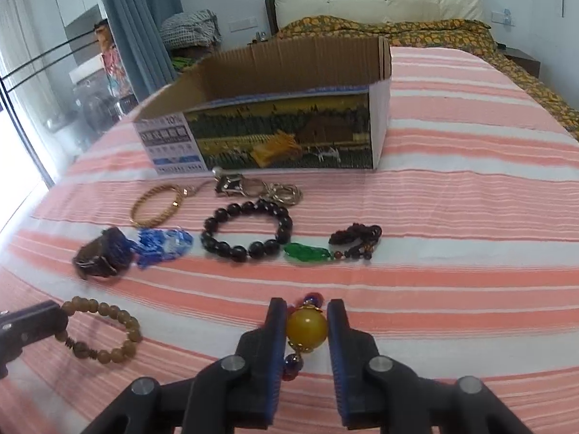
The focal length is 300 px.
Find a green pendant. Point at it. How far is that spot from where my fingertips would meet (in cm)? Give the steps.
Where the fingertips would meet: at (308, 309), depth ≈ 12.9 cm
Green pendant: at (301, 252), depth ≈ 21.4 cm
Ahead = object depth - fingertip depth = 21.4 - 12.9 = 8.5 cm
Right of the fingertips ≈ -0.4 cm
Down from the fingertips ≈ -1.9 cm
Distance = √(ahead² + right² + down²) = √(8.5² + (-0.4)² + (-1.9)²) = 8.7 cm
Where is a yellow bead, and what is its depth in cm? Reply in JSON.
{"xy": [306, 324], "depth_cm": 11.2}
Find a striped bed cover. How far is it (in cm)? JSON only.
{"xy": [512, 269], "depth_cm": 17.3}
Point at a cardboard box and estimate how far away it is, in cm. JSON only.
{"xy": [296, 102], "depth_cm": 23.9}
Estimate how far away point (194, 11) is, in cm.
195.1
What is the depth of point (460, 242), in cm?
20.0
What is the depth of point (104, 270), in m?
0.214
